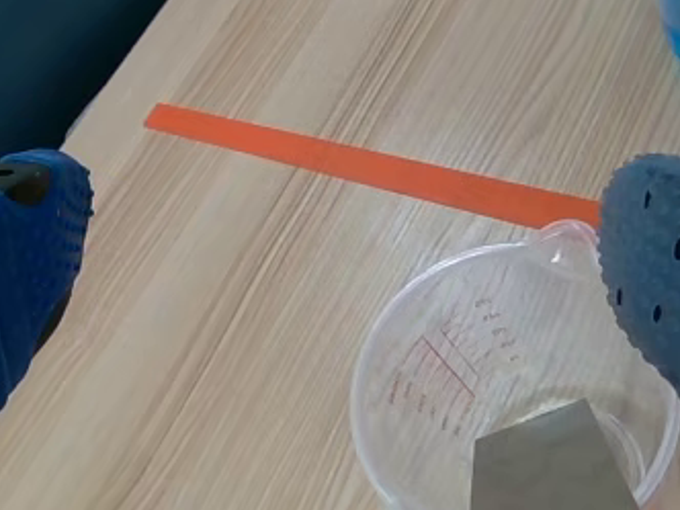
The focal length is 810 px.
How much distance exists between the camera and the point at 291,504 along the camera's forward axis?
33.8 cm

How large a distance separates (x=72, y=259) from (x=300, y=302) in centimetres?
27.0

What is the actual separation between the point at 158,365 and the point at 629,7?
293mm

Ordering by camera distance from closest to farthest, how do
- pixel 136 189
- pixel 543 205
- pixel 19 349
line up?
1. pixel 19 349
2. pixel 543 205
3. pixel 136 189

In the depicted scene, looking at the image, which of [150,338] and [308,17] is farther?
[308,17]

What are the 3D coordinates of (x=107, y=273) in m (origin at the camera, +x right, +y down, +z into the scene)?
(-0.133, 0.011, 0.455)

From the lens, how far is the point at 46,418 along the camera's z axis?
1.371 feet

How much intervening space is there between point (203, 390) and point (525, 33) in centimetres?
24.2

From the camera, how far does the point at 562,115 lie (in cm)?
38.2

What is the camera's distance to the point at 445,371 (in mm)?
292

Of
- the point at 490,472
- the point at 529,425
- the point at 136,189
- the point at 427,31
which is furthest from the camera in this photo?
the point at 136,189

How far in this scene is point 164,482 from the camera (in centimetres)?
36.8

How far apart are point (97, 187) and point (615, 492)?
0.38 metres

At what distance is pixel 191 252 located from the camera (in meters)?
0.44

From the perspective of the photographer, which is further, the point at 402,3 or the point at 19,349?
the point at 402,3

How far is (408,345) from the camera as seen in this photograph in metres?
0.27

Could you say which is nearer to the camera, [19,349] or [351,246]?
[19,349]

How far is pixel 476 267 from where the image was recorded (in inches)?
10.24

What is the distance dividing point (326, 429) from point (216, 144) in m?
0.20

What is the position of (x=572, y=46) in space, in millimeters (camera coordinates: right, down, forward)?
(114, -103, 401)

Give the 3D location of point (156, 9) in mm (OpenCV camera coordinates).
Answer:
(-149, -200, 634)

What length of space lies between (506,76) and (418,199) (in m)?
0.08

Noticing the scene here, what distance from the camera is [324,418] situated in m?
0.35
